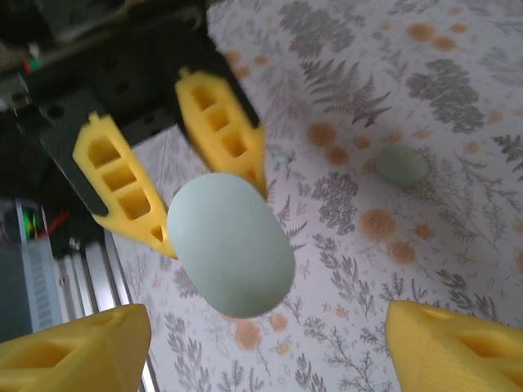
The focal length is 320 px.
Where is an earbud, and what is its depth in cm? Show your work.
Position in the image: (402, 163)
Endpoints: (383, 149), (419, 181)
Span in pixels = √((419 - 383)² + (181 - 149)²) = 48 px
Actual span ≈ 5.9 cm
Distance = focal length · actual span / span in pixels = 320 · 5.9 / 48 = 39.3 cm
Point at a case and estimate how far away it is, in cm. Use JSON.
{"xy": [230, 245], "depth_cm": 11.7}
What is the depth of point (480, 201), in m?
0.376
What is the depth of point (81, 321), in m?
0.079
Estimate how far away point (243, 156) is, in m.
0.139
